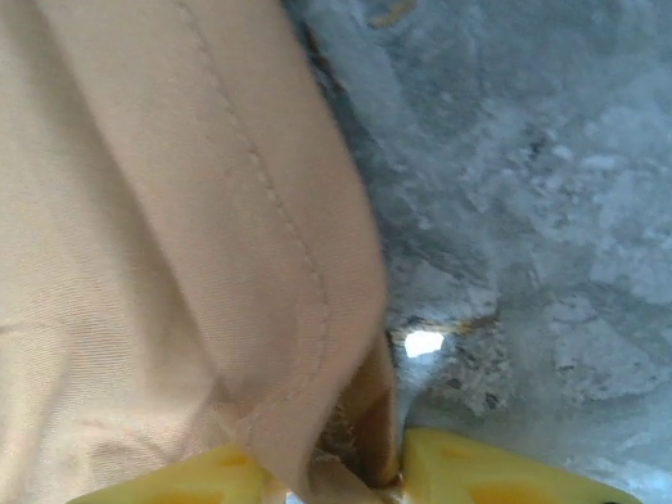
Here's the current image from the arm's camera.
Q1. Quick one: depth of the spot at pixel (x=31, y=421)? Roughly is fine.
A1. 109 mm

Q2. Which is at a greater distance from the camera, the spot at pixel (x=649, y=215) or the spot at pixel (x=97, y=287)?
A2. the spot at pixel (x=97, y=287)

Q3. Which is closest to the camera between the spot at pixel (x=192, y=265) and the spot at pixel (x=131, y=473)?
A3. the spot at pixel (x=192, y=265)

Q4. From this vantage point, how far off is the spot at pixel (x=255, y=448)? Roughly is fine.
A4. 81 mm

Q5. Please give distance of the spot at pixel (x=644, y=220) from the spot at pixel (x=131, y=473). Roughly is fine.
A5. 110 mm

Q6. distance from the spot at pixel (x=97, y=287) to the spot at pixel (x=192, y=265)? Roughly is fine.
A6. 21 mm

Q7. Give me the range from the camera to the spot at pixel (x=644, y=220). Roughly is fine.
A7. 64 mm

